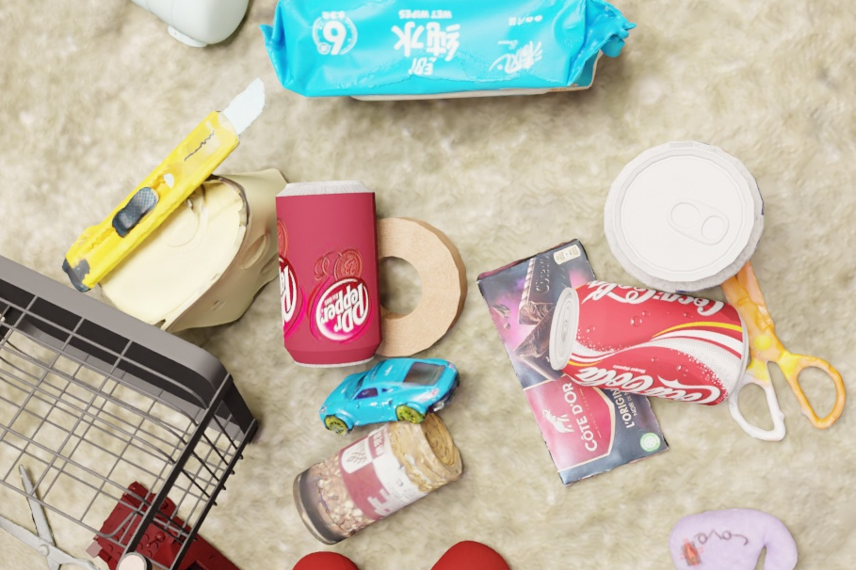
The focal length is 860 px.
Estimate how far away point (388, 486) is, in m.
0.565
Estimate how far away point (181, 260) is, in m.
0.532
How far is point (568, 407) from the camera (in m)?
0.562
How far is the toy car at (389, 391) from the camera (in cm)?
57.9
